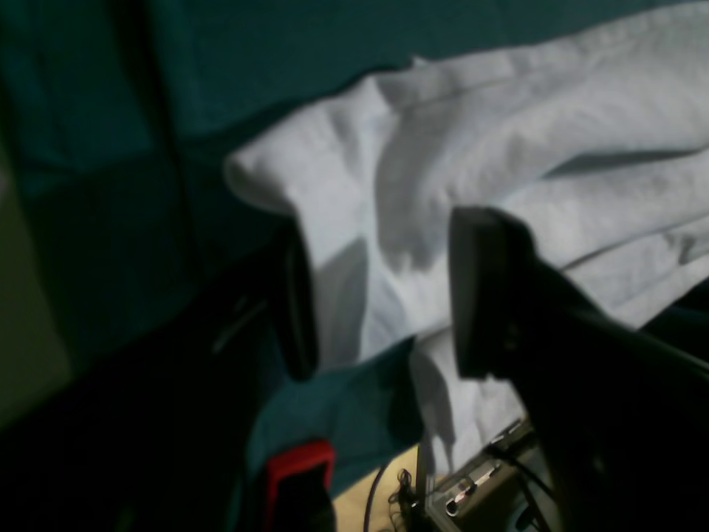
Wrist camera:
camera range to the surface at (260, 474) (m) ... 0.164
deeper of the surface at (300, 464) and the surface at (98, 83) ... surface at (300, 464)
depth of the surface at (651, 281) (m) ... 0.257
distance camera to the surface at (320, 40) (m) ... 0.115
viewer distance to the surface at (24, 199) (m) ... 0.101
